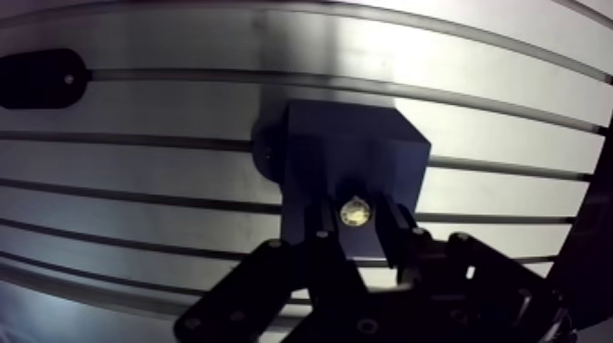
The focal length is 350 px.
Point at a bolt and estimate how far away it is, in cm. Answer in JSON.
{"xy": [356, 212], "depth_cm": 17.6}
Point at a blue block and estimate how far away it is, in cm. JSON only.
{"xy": [351, 155], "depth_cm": 17.2}
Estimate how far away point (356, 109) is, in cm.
21.6
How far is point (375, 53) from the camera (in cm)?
21.6
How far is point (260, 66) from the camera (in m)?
0.22
